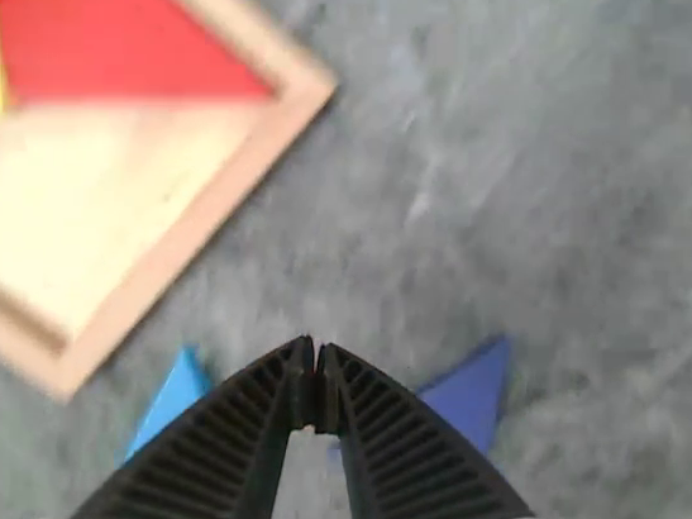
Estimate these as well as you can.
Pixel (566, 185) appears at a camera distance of 17.5 centimeters.
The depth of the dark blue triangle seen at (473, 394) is 17.7 centimeters.
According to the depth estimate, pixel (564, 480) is 19.1 centimeters from the camera.
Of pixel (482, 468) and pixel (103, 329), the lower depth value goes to pixel (482, 468).
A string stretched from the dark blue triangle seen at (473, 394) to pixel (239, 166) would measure 9.9 centimeters.
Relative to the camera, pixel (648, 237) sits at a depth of 18.0 centimeters.
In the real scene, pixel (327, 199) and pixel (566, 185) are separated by 7.4 centimeters, point to point.
